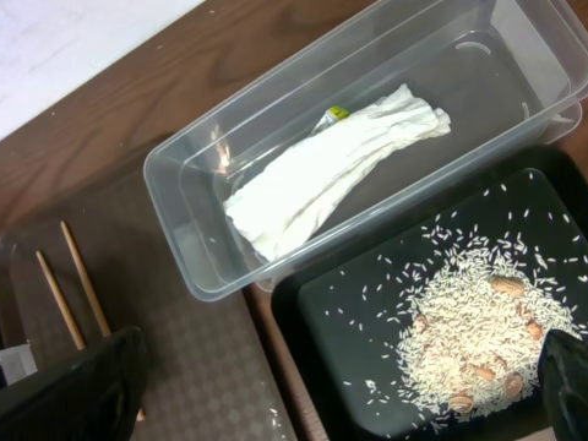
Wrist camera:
[INFO] tool tip to the black tray at (337, 350): 28.3cm
